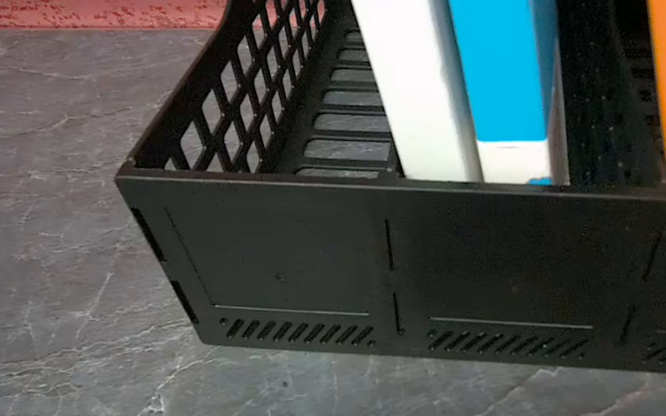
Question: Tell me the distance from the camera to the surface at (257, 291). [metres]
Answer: 0.207 meters

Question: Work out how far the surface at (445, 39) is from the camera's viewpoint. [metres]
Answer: 0.137 meters

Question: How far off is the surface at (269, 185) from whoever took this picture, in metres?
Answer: 0.167 meters

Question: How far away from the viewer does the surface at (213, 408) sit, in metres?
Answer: 0.221 meters

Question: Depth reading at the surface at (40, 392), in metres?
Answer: 0.240 meters

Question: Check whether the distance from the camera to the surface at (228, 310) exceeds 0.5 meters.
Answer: no

